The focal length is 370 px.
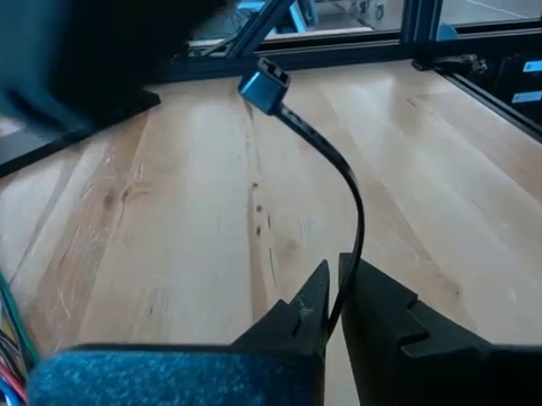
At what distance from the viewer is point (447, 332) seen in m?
0.058

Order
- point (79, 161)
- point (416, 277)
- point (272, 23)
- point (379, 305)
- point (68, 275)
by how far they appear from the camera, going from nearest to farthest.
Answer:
point (379, 305) < point (416, 277) < point (68, 275) < point (79, 161) < point (272, 23)

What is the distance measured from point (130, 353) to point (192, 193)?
0.744ft

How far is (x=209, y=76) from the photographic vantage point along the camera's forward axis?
1.440ft

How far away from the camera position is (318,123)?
33.0 cm

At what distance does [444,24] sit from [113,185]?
431mm

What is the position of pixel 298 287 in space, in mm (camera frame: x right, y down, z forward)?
(14, 42, 184)

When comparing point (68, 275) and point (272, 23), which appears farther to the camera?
point (272, 23)

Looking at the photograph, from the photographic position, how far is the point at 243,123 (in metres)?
0.341

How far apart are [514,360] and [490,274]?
0.172 metres

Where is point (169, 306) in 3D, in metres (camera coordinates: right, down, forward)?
(-0.049, 0.050, 0.182)

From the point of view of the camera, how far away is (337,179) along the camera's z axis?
0.841ft

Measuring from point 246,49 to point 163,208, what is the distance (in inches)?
10.36

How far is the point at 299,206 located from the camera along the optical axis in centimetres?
23.6

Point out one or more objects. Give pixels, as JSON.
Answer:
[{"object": "thin black zip tie", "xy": [349, 181]}]

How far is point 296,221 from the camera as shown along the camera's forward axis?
0.225m

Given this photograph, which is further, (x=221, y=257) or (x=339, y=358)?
(x=221, y=257)

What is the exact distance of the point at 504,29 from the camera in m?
0.468
